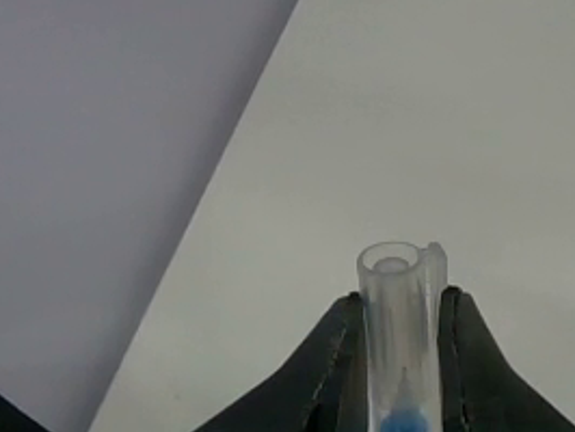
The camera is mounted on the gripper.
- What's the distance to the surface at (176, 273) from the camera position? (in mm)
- Around 750 mm.
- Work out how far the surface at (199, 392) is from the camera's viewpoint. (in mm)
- Around 648 mm.
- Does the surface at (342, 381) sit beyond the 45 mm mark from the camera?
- Yes.
